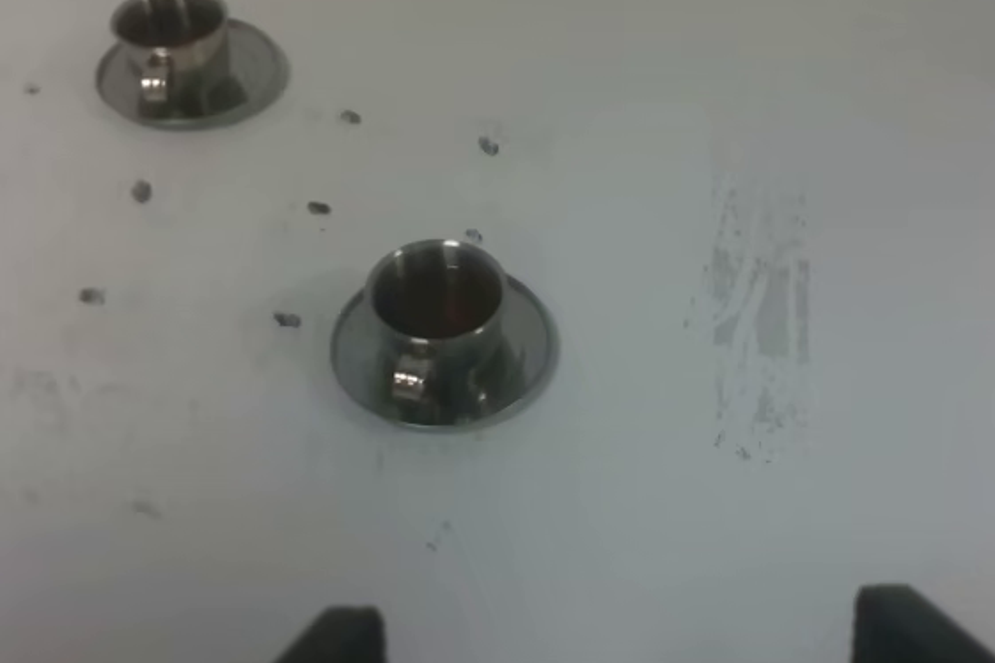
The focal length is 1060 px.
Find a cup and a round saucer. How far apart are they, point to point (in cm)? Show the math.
Cup: at (171, 29), depth ≈ 57.3 cm
Round saucer: at (518, 371), depth ≈ 45.2 cm
Offset in the image plane ≈ 26.3 cm
Depth offset = 57.3 − 45.2 = 12.1 cm
Total distance = √(offset in the image plane² + depth offset²) = √(26.3² + 12.1²) = 28.9 cm
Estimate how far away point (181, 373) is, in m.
0.46
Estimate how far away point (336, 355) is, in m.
0.46
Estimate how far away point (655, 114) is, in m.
0.59
